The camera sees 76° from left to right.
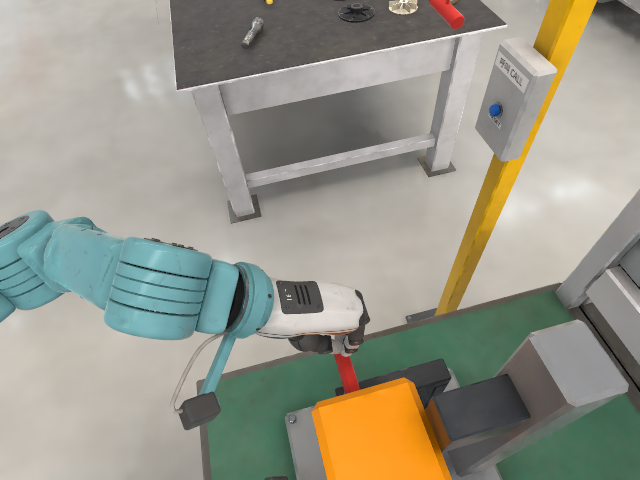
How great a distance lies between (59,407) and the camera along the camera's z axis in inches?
62.53

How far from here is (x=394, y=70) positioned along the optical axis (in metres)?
1.703

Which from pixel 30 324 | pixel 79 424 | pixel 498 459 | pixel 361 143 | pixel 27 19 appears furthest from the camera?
pixel 27 19

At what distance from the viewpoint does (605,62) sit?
2723mm

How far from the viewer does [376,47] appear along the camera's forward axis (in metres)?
1.502

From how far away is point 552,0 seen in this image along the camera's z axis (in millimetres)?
660

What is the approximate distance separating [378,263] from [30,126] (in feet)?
8.060

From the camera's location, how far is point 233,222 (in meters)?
2.084

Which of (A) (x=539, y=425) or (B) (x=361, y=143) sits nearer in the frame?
(A) (x=539, y=425)

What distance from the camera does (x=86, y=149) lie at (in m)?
2.510

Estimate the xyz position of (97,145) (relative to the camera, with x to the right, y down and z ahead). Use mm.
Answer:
(-1370, -582, 2526)

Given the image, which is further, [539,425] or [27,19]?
[27,19]

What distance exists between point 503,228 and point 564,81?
1.351m

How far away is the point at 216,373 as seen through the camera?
0.322 meters

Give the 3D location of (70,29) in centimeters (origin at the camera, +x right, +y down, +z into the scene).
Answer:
(-210.9, -178.0, 346.8)

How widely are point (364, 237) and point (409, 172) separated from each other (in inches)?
19.98

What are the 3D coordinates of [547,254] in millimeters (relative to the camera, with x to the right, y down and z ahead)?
(1035, 66, 1866)

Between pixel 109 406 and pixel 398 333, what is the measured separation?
132.7 cm

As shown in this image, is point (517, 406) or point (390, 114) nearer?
point (517, 406)

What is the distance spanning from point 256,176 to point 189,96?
46.78 inches

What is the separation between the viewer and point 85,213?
7.190 ft

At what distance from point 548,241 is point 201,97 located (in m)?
1.644

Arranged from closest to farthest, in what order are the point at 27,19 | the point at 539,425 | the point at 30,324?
the point at 539,425 < the point at 30,324 < the point at 27,19
